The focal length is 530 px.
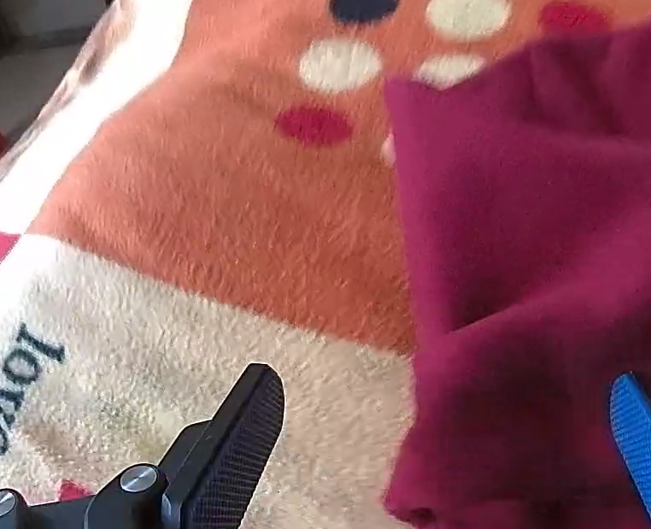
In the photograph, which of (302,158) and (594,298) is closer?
(594,298)

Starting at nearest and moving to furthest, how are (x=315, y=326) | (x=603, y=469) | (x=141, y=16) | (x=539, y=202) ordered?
(x=603, y=469) < (x=539, y=202) < (x=315, y=326) < (x=141, y=16)

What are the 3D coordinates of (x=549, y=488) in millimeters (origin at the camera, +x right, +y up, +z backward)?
(57, -62, -123)

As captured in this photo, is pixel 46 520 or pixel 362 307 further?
pixel 362 307

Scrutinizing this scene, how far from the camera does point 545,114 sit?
0.187 m

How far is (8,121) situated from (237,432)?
182.7cm

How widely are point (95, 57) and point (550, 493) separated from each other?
0.374 meters

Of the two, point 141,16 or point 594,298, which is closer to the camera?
point 594,298

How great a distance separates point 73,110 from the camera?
296 mm

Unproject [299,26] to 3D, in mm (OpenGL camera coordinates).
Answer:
(-17, 119, -247)

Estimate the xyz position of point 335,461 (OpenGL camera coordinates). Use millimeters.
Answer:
(1, -60, -152)

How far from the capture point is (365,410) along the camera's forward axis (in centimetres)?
15.9

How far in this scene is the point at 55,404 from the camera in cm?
16.9

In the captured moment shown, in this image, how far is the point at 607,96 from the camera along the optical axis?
184mm

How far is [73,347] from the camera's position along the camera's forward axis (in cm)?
18.1

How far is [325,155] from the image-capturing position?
208 mm

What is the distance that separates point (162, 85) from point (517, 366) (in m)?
0.227

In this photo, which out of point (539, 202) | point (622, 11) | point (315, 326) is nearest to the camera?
point (539, 202)

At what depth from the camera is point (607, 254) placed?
5.39 inches

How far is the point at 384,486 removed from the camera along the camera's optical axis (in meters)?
0.146

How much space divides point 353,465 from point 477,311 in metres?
0.060

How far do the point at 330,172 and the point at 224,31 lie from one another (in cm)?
13.0

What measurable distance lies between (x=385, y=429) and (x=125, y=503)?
3.66 inches
